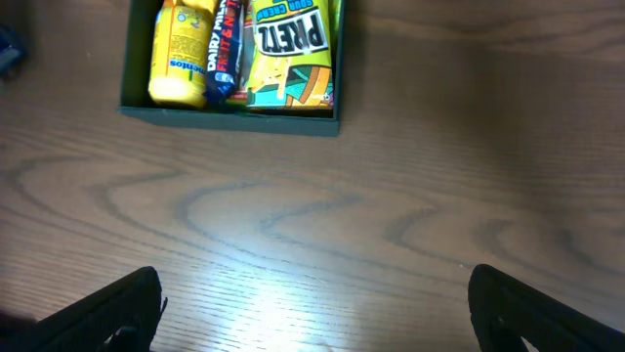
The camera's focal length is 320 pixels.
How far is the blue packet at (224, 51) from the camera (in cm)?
30.0
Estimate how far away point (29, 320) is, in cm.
35.7
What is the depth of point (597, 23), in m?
0.33
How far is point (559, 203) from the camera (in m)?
0.33
